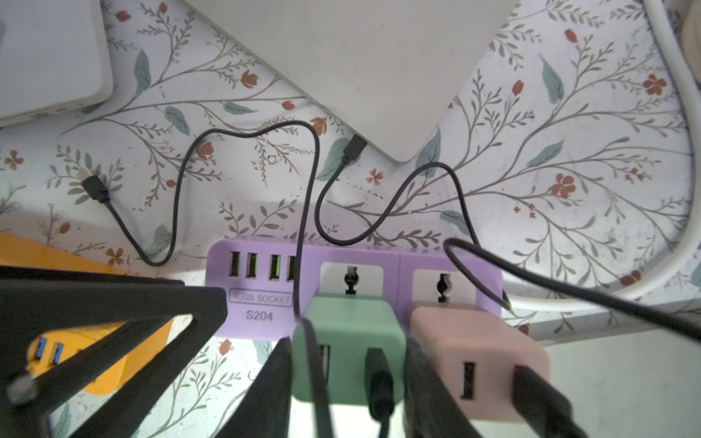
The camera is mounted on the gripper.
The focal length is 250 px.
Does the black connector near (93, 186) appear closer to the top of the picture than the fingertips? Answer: Yep.
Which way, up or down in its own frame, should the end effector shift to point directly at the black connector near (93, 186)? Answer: Move the gripper up.
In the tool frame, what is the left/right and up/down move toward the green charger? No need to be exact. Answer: Correction is 2 millimetres right and 17 millimetres up.
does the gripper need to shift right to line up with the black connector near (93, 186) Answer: Nope
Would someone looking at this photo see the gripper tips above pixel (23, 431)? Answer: Yep.
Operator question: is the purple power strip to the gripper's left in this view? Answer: Yep
